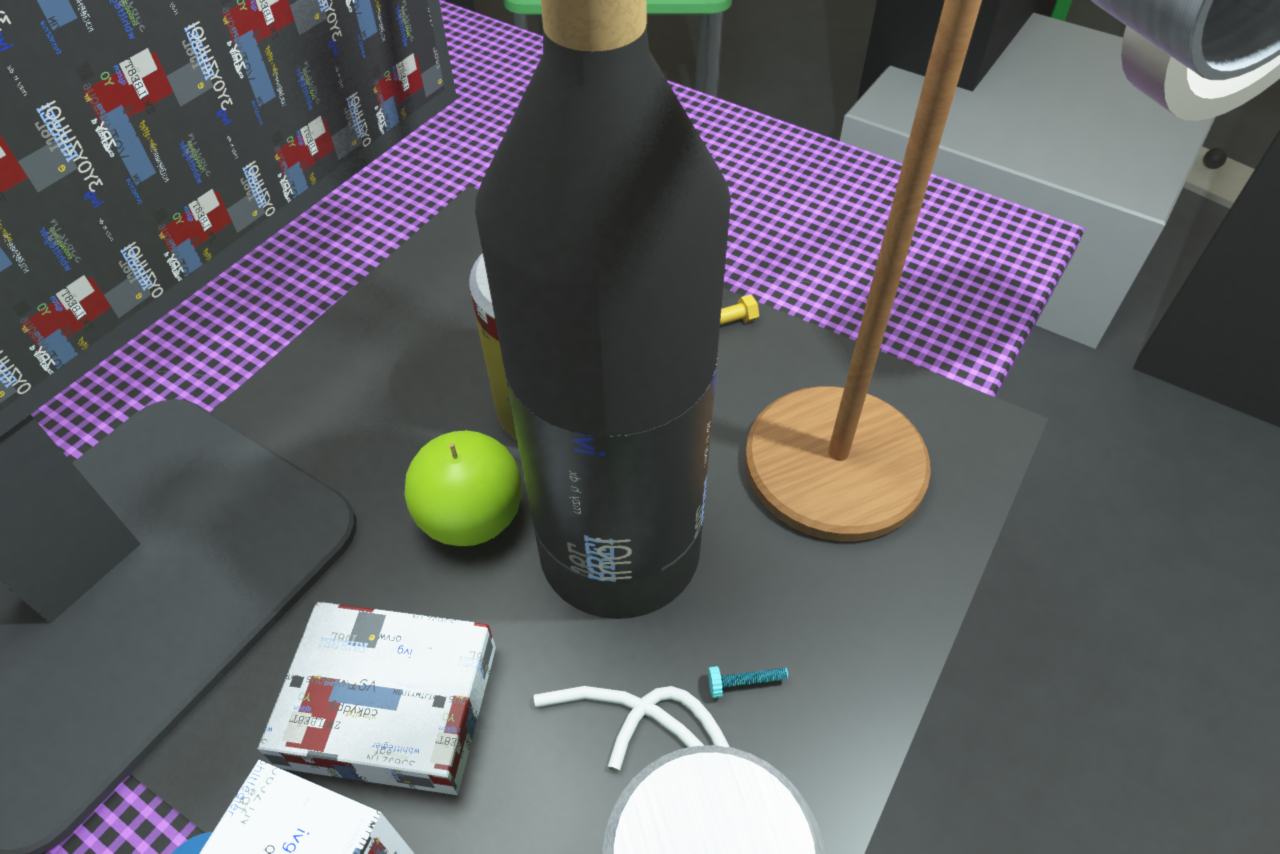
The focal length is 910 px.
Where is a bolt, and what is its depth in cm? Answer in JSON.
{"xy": [742, 678], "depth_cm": 44.2}
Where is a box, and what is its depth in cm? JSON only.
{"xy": [381, 698], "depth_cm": 41.8}
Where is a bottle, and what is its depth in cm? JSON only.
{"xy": [607, 308], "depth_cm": 29.6}
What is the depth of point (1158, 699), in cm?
135.6
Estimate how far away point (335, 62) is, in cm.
44.8
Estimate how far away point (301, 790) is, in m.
0.244
